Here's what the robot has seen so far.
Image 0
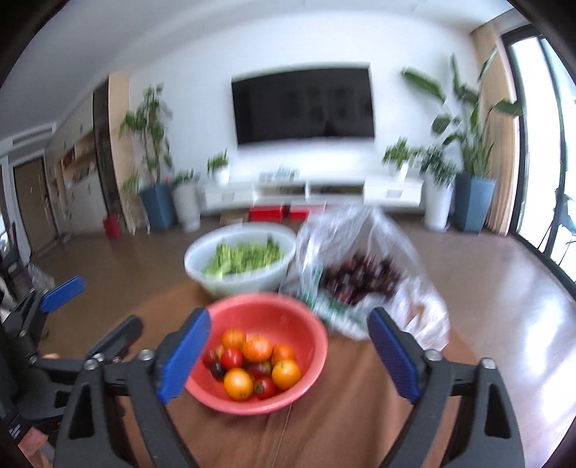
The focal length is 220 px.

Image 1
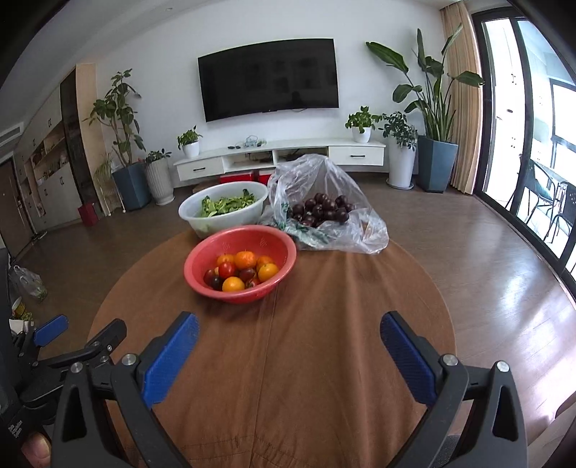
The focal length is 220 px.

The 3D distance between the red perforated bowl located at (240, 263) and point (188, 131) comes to 2.03 m.
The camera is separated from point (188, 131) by 1.76 m.
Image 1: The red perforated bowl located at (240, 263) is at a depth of 0.37 m.
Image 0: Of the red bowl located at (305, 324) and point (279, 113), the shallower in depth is the red bowl located at (305, 324).
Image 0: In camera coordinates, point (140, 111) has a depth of 1.73 m.
